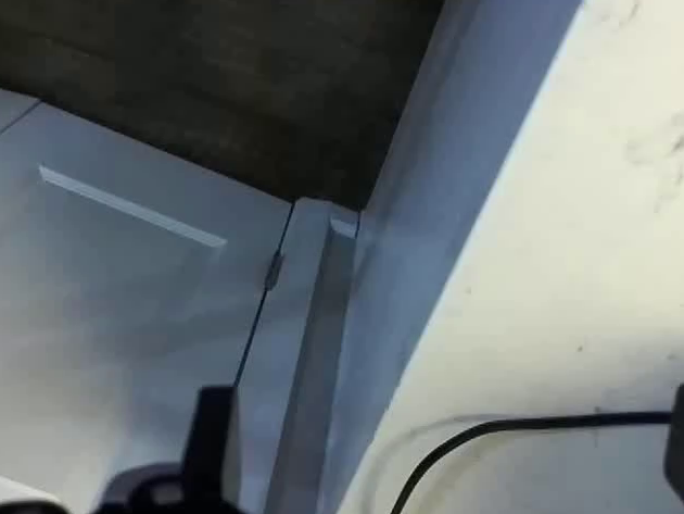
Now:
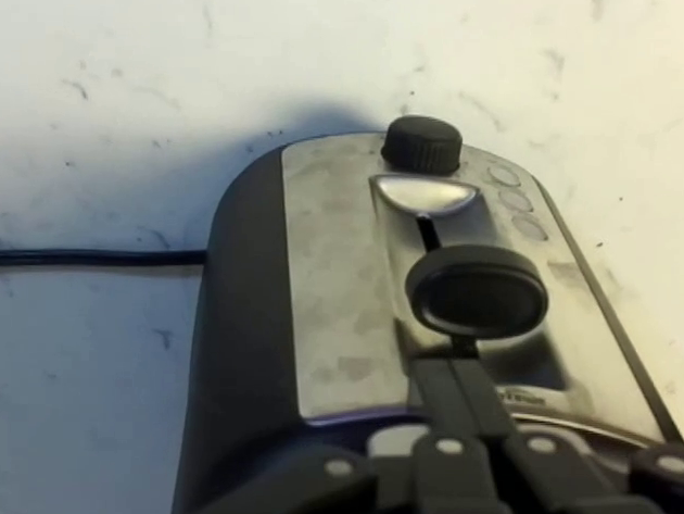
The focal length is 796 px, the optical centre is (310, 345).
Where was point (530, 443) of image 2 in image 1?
on the gripper
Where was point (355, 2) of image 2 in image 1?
out of view
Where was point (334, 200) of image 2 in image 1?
out of view
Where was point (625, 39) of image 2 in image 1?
out of view
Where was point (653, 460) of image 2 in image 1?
on the gripper
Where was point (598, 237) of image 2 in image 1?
out of view
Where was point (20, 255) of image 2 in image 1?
[614, 419]
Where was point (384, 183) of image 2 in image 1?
out of view
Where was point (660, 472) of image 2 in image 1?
on the gripper
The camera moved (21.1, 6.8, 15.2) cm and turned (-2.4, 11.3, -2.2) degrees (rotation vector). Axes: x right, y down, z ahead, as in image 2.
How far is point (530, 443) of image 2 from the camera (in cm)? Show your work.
Match in image 1: it moves with the camera, so can't triangulate
Depth by eye ≈ 13.0 cm
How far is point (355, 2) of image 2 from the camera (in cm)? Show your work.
Match in image 1: out of view, so can't triangulate
Depth by eye ≈ 29.6 cm
